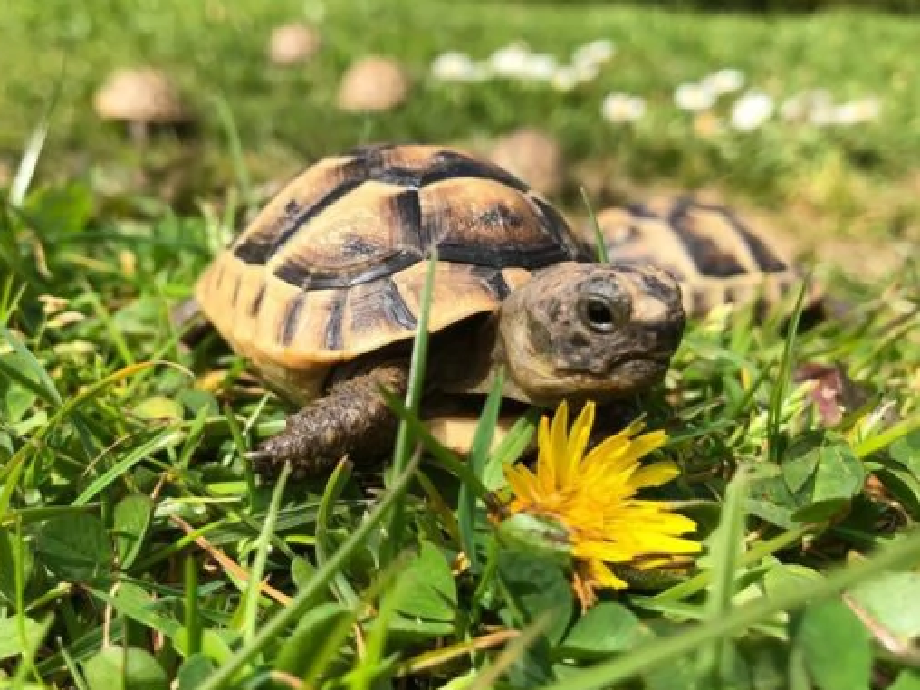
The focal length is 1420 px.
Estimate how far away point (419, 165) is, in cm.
24.0
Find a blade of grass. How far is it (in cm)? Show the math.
Pixel: (415, 368)
Edges: (395, 479), (435, 252)
Size in pixels = sqrt((435 - 395)^2 + (479 - 252)^2) = 230 px
Actual size: about 2.9 cm
Depth = focal length * actual size / size in pixels = 1420 * 2.9 / 230 = 17.9 cm
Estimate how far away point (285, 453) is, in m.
0.204
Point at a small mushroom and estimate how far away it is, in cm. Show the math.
Pixel: (142, 102)
Edges: (96, 91), (189, 113)
Size in pixels = sqrt((189 - 96)^2 + (113 - 91)^2) = 96 px
Actual size: about 2.9 cm
Depth = focal length * actual size / size in pixels = 1420 * 2.9 / 96 = 42.9 cm
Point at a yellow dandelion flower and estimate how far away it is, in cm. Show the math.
Pixel: (600, 498)
Edges: (538, 430), (654, 558)
Size in pixels = sqrt((654 - 538)^2 + (558 - 430)^2) = 173 px
Actual size: about 2.3 cm
Depth = focal length * actual size / size in pixels = 1420 * 2.3 / 173 = 18.9 cm
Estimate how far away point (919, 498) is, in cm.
20.0
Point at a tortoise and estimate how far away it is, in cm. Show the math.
Pixel: (373, 287)
Edges: (196, 297), (681, 301)
Size in pixels = sqrt((681 - 196)^2 + (301 - 297)^2) = 485 px
Actual size: about 7.7 cm
Depth = focal length * actual size / size in pixels = 1420 * 7.7 / 485 = 22.5 cm
